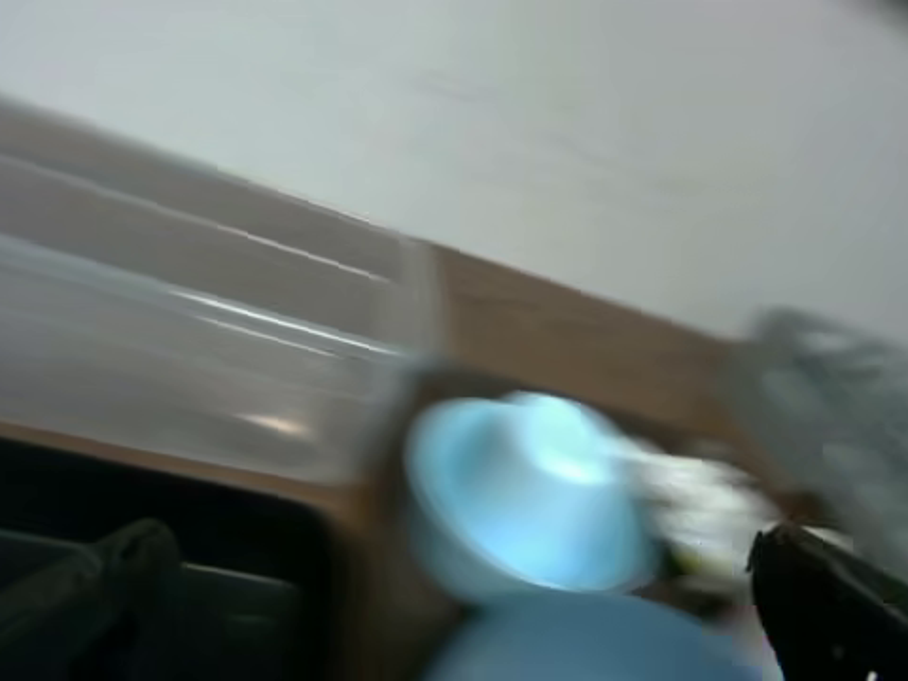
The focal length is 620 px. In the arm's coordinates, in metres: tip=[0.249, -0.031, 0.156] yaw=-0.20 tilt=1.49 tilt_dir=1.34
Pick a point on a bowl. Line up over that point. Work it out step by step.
Bowl: at (528, 494)
Spot straight below the gripper: below the image
Error right in the image ≈ 0.072 m
Error up in the image ≈ 0.134 m
Image right, in the arm's axes = (cos(yaw), sin(yaw)) = (cos(-0.20), sin(-0.20)) = (0.980, -0.199)
Image up, in the arm's axes = (-sin(yaw), cos(yaw)) = (0.199, 0.980)
Move = error right × image right + error up × image up = 0.072 × (0.980, -0.199) + 0.134 × (0.199, 0.980) = (0.097, 0.117) m
Goal = tip + move = (0.249, -0.031) + (0.097, 0.117) = (0.346, 0.086) m
Distance to move = √(0.097² + 0.117²) = 0.152 m
Lined up to begin with (within 0.02 m)? 0.152 ≥ 0.02, so no
